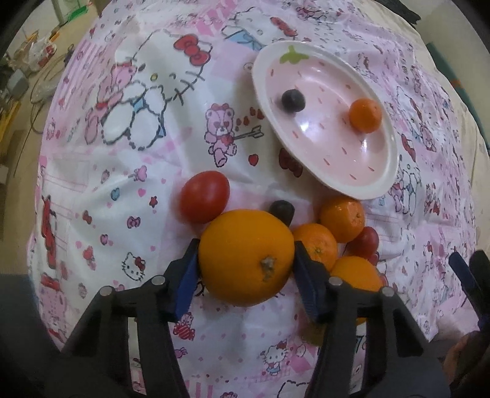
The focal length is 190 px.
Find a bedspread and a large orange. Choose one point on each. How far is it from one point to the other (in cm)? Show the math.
Bedspread: at (155, 86), depth ≈ 12.4 cm
Large orange: at (245, 248), depth ≈ 9.1 cm
Difference across the image ≈ 13.8 cm
Depth difference = 12.4 − 9.1 = 3.3 cm
Distance = √(difference across the image² + depth difference²) = √(13.8² + 3.3²) = 14.2 cm
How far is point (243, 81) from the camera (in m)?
0.15
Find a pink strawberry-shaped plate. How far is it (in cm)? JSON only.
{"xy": [354, 163], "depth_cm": 18.1}
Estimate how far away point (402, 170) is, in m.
0.20
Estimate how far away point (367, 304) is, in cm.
5.9
